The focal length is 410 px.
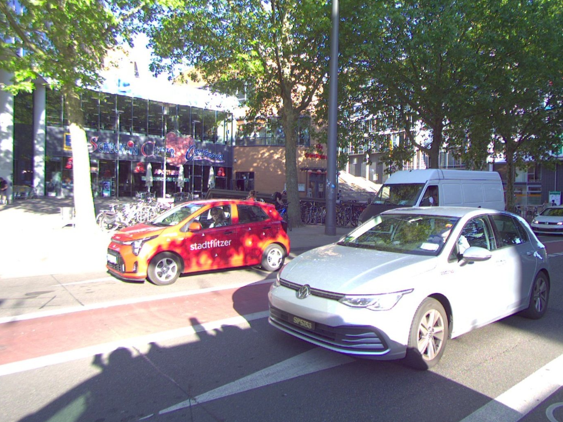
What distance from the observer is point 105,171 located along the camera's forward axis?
3874cm

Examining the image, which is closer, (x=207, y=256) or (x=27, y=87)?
(x=207, y=256)

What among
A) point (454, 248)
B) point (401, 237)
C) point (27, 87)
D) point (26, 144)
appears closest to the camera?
point (454, 248)

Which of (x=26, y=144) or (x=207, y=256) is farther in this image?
(x=26, y=144)

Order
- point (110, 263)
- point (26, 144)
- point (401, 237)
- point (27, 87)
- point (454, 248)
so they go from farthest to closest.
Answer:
point (26, 144), point (27, 87), point (110, 263), point (401, 237), point (454, 248)

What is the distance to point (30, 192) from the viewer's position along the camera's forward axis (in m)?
32.4

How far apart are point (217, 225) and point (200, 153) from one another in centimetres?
3755

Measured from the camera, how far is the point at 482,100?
74.1 ft

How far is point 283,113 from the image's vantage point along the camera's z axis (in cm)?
1861

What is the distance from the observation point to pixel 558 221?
18.8m

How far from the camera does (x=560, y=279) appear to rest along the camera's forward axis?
306 inches

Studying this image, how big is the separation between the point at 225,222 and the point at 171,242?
135 cm

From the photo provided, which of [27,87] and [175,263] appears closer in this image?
[175,263]

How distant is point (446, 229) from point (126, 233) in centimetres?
537

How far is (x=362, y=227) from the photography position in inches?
208

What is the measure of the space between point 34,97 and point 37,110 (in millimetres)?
1027

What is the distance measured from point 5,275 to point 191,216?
143 inches

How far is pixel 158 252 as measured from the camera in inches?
278

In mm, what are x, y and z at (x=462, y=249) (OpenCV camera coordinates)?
(2062, 416, 4604)

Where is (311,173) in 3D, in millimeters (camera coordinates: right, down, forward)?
(3900, -4686, 51992)

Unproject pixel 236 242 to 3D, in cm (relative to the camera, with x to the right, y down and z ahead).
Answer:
(-87, 59, 806)

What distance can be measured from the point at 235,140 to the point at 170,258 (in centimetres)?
4042

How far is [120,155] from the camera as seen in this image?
39376mm
